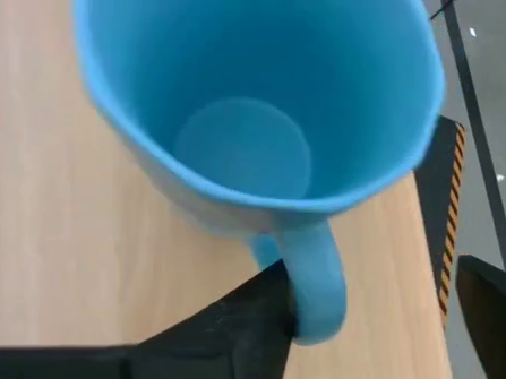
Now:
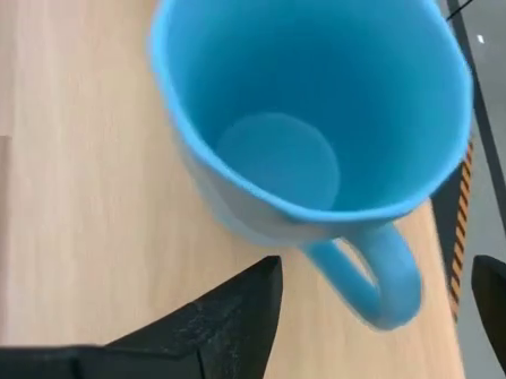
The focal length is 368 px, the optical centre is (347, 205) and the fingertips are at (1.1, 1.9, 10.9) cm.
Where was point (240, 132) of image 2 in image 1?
[201, 121]
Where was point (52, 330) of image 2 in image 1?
[16, 333]
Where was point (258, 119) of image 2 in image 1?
[221, 105]
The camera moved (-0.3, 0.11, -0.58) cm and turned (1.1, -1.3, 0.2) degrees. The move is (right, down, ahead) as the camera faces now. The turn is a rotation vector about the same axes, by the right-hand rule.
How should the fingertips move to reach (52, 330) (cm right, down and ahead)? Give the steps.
Match in image 1: (16, 333)
Lens distortion: small
With the camera's turn undone = (16, 333) rotated by (-1.1, 1.3, -0.2) degrees = (29, 339)
Shift in x = 29 − 52 = -23 px
Pixels from centre = 29 − 347 = -318 px
Depth = (focal length × move right − pixels from centre × move ahead) ÷ shift = (368 × (-0.3) − (-318) × (-0.58)) ÷ (-23) = (-110.4 − 184.44) ÷ (-23) = -294.84 ÷ (-23) = 12.8 cm
Right of the camera = (x − centre x) × depth ÷ focal length = (52 − 347) × 12.8 ÷ 368 = -10.3 cm
Down from the camera = (y − centre y) × depth ÷ focal length = (330 − 205) × 12.8 ÷ 368 = 4.3 cm
From the fingertips = (right, down, depth) − fingertips = (-10.3, 4.3, 12.8) − (1.1, 1.9, 10.9) = (-11.4, 2.4, 1.9) cm
Between the fingers? no
